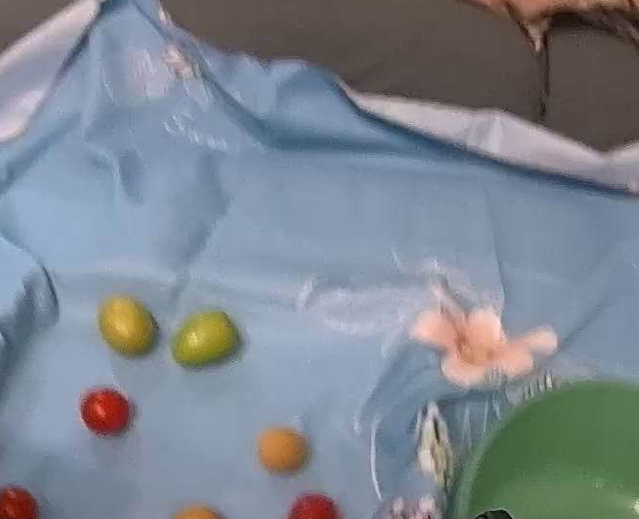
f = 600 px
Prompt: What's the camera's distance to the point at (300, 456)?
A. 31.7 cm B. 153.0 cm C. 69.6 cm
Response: A. 31.7 cm

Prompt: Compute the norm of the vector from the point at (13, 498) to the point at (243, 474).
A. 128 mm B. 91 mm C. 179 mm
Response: A. 128 mm

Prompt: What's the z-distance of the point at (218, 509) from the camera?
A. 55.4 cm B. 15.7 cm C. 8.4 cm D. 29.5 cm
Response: D. 29.5 cm

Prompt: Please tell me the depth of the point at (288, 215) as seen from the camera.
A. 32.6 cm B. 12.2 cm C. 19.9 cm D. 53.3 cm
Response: D. 53.3 cm

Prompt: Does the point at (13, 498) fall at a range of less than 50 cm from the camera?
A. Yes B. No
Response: A. Yes

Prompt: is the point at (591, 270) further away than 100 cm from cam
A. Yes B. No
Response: B. No

